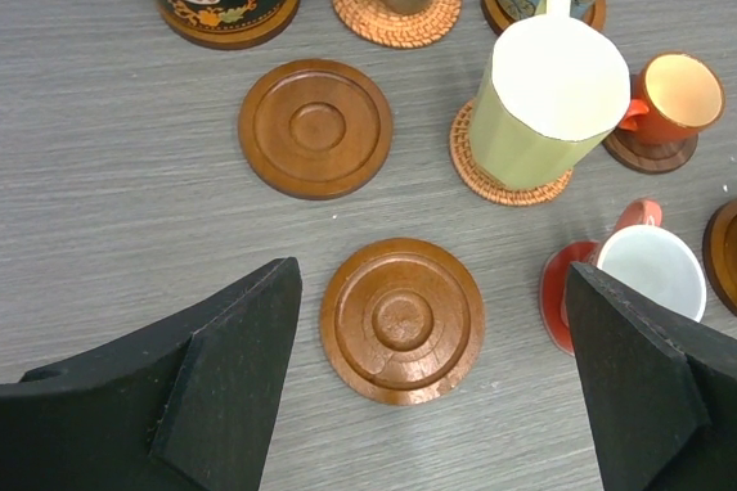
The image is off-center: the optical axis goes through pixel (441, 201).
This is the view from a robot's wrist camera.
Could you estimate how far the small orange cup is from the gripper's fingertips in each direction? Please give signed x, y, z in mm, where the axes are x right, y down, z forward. (175, -99, 251)
